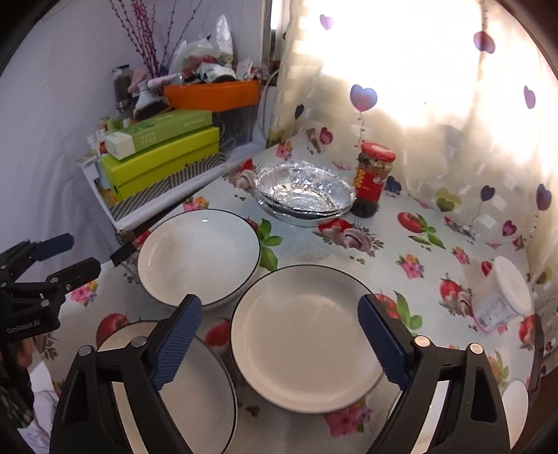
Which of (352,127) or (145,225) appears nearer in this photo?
(145,225)

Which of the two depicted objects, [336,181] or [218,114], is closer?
[336,181]

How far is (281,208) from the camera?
12.32 inches

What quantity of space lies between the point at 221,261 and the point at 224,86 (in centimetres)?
42.8

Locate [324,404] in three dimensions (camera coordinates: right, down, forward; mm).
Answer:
(45, 159, 156)

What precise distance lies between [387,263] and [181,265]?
318mm

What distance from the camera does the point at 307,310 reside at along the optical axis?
25.2 centimetres

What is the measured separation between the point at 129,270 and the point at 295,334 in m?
0.26

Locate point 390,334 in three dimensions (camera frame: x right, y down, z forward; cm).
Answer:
(4.4, 3.8, 7.0)

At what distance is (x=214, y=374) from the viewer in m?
0.17

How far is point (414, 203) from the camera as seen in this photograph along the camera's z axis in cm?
45.4

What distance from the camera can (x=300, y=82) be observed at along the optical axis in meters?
0.40

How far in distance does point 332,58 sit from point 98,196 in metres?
0.70

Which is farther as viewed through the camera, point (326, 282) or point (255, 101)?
point (255, 101)

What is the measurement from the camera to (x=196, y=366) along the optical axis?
176mm

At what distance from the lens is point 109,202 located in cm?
37.1

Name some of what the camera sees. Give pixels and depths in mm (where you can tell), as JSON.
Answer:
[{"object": "fruit-print tablecloth", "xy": [412, 241], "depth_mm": 354}, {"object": "white lidded tub", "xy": [502, 293]}, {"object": "red-lidded jar", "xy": [373, 178], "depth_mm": 335}]

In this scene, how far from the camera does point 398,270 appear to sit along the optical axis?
30.2cm
